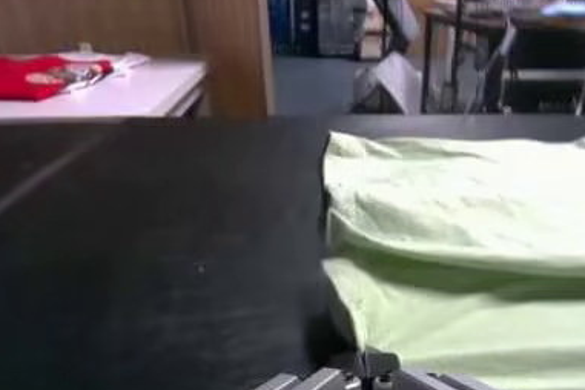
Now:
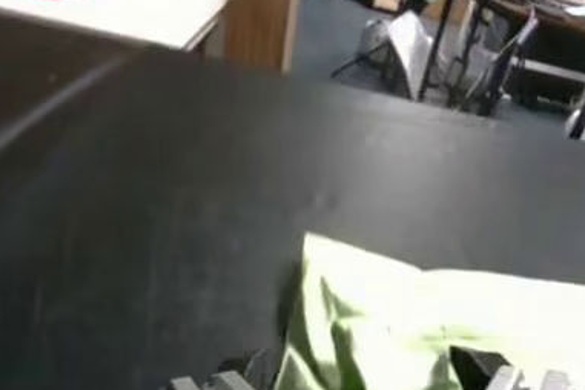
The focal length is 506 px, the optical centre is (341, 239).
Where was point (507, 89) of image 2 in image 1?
[506, 103]
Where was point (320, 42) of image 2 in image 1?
[315, 101]
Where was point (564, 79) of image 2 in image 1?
[561, 80]
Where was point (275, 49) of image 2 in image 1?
[260, 108]
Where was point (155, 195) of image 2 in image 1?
[125, 243]
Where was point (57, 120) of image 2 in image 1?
[31, 198]
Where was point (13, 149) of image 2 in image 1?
out of view
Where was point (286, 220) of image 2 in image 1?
[259, 241]
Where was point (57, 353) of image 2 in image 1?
out of view
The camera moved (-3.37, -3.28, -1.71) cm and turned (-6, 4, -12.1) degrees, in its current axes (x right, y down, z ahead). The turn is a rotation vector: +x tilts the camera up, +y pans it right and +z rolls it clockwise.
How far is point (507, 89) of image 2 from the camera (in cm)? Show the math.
Same point in image 1: (506, 103)
Lens distortion: small
Corrected for the turn = (506, 103) rotated by (6, -4, 12.1) degrees = (503, 83)
Parallax in y = 83 - 89 = -6 px, too small to triangulate
Estimated depth ≈ 389.5 cm
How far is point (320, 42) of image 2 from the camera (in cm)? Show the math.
Same point in image 1: (315, 101)
Lens distortion: small
Corrected for the turn = (315, 101) rotated by (6, -4, 12.1) degrees = (315, 36)
Parallax in y = 36 - 42 = -6 px, too small to triangulate
Estimated depth ≈ 396.1 cm
